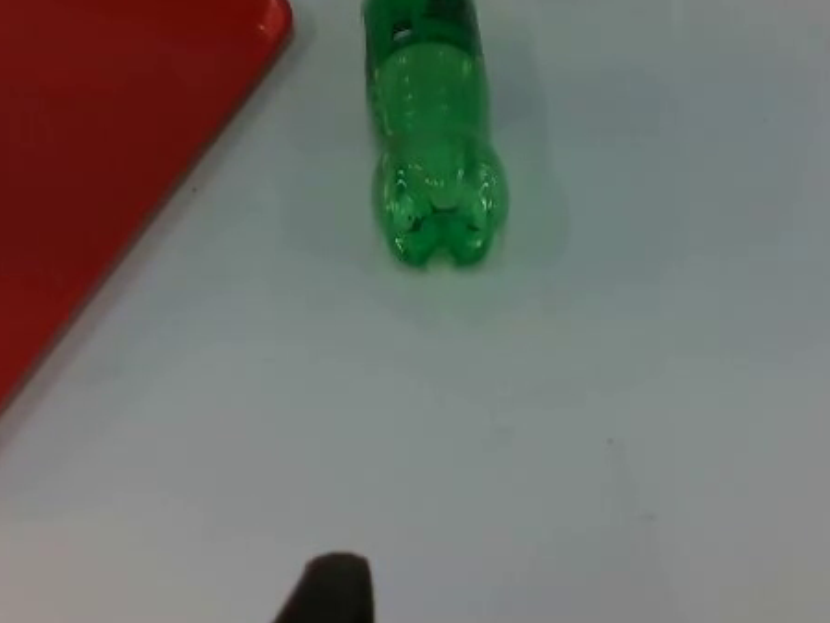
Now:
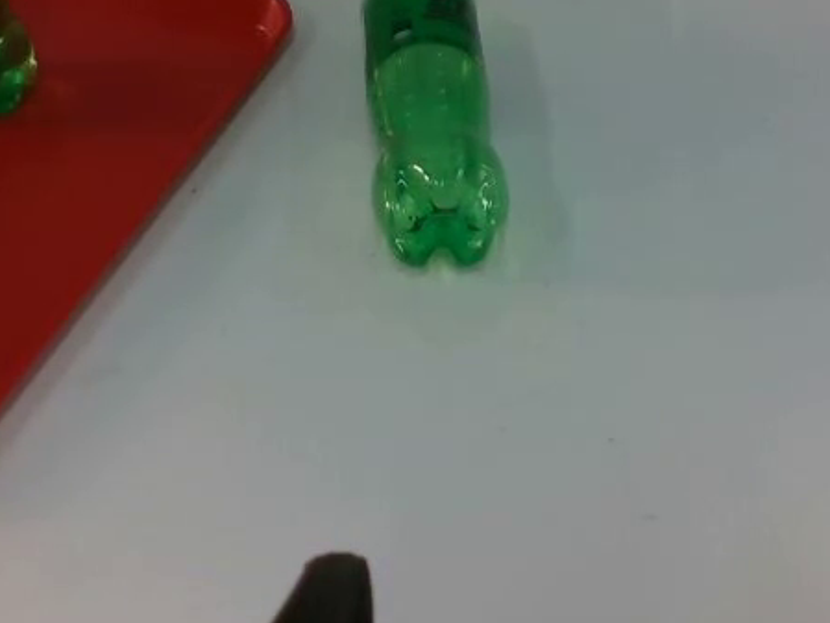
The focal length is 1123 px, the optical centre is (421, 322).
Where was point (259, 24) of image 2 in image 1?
[259, 24]
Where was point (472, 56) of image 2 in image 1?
[472, 55]
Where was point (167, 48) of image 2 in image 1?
[166, 47]
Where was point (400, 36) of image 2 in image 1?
[400, 36]
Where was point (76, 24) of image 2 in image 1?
[76, 23]
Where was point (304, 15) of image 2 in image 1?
[304, 13]
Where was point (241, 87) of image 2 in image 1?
[240, 87]
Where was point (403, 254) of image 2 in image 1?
[403, 254]
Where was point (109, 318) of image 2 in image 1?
[109, 318]
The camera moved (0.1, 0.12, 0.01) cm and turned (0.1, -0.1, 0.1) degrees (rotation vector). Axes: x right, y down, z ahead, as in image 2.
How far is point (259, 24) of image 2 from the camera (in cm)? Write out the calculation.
In image 1: (259, 24)
Lens distortion: small
Corrected for the turn = (259, 24) rotated by (-0.1, 0.1, -0.1) degrees = (261, 26)
Shift in x = 261 - 259 = 2 px, too small to triangulate
Depth: about 62.3 cm
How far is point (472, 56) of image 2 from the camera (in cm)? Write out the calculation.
In image 1: (472, 55)
Lens distortion: small
Corrected for the turn = (472, 55) rotated by (-0.1, 0.1, -0.1) degrees = (473, 57)
Shift in x = 473 - 472 = 1 px, too small to triangulate
Depth: about 53.2 cm
